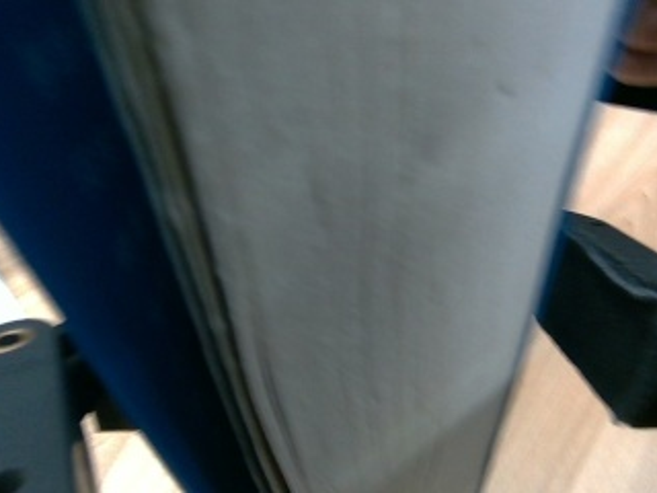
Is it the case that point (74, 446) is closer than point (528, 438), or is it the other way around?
point (74, 446)

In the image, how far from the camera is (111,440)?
21.9 centimetres

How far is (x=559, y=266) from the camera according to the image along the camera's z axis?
82 mm

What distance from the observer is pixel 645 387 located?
2.58 inches

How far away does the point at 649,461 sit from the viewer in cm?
18.1

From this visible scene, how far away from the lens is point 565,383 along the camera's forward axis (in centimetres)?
21.2

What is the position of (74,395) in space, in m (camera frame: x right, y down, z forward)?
(-0.035, 0.020, 0.062)

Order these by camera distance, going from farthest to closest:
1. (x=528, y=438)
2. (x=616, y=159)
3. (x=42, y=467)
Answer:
(x=616, y=159) → (x=528, y=438) → (x=42, y=467)

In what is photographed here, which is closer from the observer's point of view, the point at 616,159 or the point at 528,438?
the point at 528,438

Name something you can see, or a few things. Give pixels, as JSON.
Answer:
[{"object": "book", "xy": [348, 206]}]

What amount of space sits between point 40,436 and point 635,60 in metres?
0.192

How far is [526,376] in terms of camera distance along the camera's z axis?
21.6 centimetres

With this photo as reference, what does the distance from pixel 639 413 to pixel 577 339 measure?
1.5 cm

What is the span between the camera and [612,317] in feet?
0.231

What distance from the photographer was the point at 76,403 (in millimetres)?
61

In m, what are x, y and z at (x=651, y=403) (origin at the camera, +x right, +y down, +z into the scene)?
(0.050, 0.024, 0.067)

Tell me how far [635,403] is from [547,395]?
158 millimetres

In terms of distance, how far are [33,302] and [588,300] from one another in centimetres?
33.3
